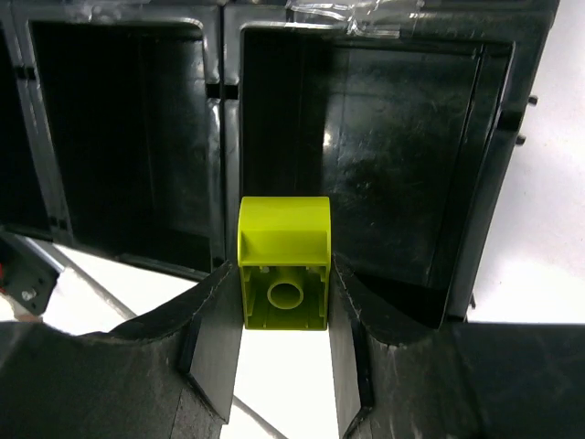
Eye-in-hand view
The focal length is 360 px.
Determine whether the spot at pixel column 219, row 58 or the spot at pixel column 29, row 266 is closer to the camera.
The spot at pixel column 219, row 58.

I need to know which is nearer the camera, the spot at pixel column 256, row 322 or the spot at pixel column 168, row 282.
The spot at pixel column 256, row 322.

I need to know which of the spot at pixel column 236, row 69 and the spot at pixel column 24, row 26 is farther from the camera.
The spot at pixel column 24, row 26.

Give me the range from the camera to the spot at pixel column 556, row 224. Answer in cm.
20.8 centimeters.

